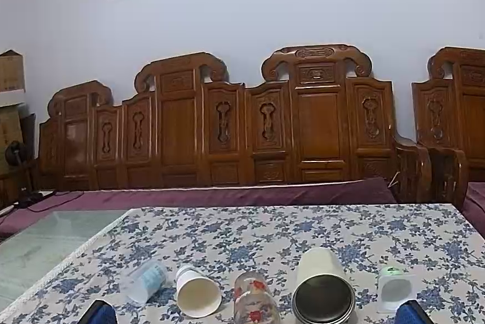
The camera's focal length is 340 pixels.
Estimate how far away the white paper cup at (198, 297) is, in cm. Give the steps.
Real size ≈ 8.2 cm
Endpoints: (175, 280), (216, 310)
Size in pixels = sqrt((216 - 175)^2 + (310 - 280)^2) = 51 px
Depth = focal length * real size / size in pixels = 340 * 8.2 / 51 = 54.7 cm
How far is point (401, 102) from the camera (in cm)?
149.2
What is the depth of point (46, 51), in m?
1.792
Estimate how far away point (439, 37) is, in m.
1.345
